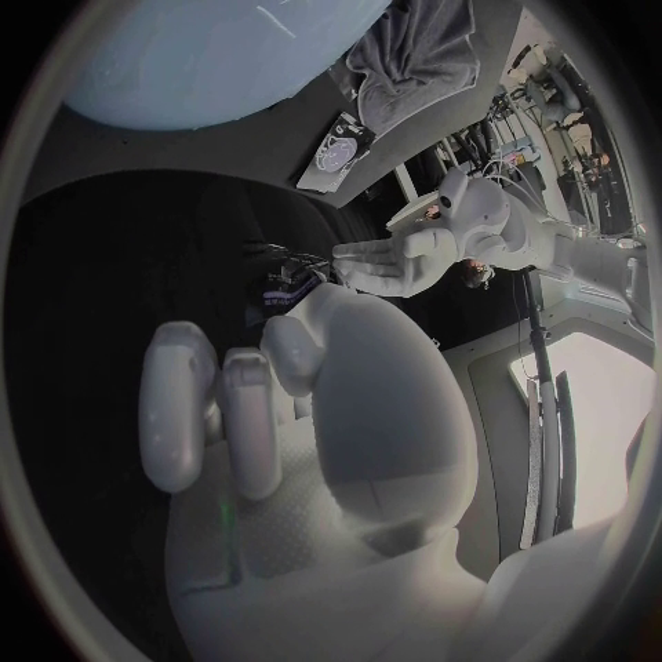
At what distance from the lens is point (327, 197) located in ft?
1.73

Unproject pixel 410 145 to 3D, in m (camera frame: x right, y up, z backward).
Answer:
(0.248, 0.438, -0.411)

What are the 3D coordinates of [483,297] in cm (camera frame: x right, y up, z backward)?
(227.8, 39.1, -210.7)

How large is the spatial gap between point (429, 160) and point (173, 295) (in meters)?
1.93

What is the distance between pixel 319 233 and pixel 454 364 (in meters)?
2.31

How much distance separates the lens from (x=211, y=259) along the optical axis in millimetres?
528

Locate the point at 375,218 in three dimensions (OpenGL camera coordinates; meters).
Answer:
(0.754, 1.366, -2.569)

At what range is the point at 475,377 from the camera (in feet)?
5.84

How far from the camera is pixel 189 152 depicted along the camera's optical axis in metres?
0.17

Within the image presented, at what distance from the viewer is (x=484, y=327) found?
2178mm

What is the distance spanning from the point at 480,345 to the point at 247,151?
301.8 centimetres

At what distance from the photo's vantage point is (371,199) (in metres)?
2.48

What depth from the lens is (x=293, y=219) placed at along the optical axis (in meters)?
0.94

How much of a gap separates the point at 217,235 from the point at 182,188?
0.653 feet

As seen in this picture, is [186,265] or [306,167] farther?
[186,265]

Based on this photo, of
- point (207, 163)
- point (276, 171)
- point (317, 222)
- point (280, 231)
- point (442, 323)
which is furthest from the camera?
point (442, 323)

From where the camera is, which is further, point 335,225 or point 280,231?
point 335,225

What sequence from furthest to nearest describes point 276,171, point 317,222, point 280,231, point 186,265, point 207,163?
1. point 317,222
2. point 280,231
3. point 186,265
4. point 276,171
5. point 207,163

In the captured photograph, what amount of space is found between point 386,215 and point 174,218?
270.8 centimetres

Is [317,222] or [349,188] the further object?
[317,222]

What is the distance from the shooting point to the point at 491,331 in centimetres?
212.9

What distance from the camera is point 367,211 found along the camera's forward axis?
2390mm

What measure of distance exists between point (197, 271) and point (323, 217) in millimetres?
984
